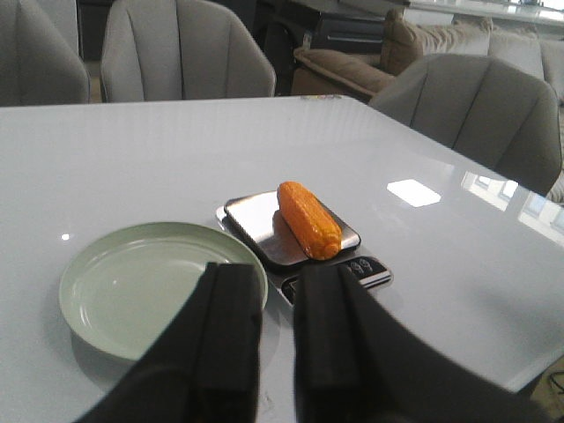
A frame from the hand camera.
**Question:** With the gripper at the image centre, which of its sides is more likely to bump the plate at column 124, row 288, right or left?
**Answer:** left

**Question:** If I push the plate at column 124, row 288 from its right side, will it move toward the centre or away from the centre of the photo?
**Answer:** away from the centre

